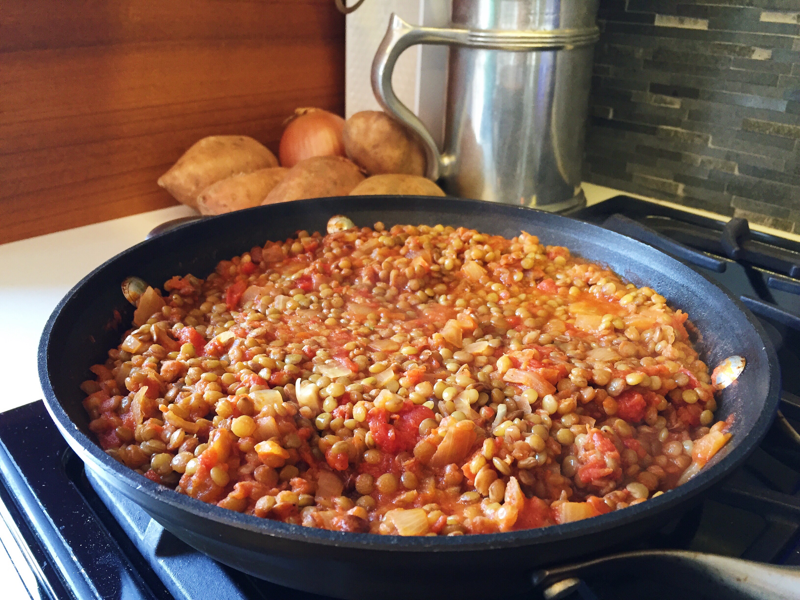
Query: Longest side of the pan rim — how long in centimetres?
Result: 28.9 cm.
Query: i need the depth for the pan rim
In centimetres, please.
Result: 38.4 cm.
Query: Along the viewing direction, how far away is the potato near x=214, y=165 in centimetres?
Result: 74.5 cm.
